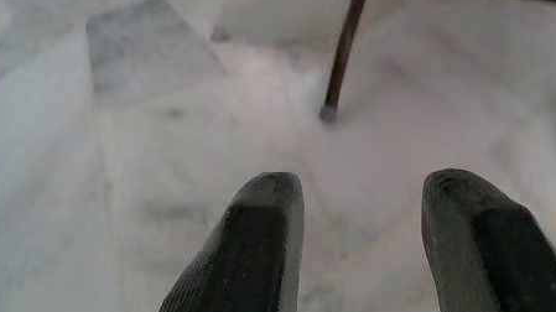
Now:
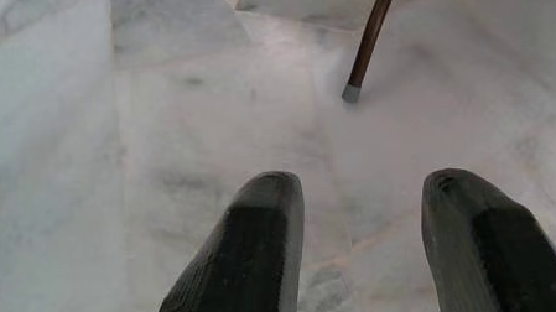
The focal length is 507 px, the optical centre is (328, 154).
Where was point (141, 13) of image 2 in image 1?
[119, 51]
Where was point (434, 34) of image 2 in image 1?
[404, 50]
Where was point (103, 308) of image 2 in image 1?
out of view
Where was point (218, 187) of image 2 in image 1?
[205, 215]
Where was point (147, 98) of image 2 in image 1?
[130, 133]
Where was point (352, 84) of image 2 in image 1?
[328, 104]
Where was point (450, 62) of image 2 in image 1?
[421, 76]
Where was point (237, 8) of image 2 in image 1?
[211, 39]
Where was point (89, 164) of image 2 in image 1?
[76, 202]
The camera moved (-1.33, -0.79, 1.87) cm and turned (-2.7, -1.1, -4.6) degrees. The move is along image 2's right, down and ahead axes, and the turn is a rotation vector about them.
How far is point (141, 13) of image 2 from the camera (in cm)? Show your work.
Same point in image 1: (119, 51)
Lens distortion: small
Corrected for the turn = (119, 51) rotated by (2.7, 1.1, 4.6) degrees = (138, 11)
Parallax in x = 138 − 141 = -3 px, too small to triangulate
Depth ≈ 86.4 cm
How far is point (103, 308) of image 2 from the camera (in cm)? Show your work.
Same point in image 1: out of view, so can't triangulate
Depth ≈ 71.0 cm
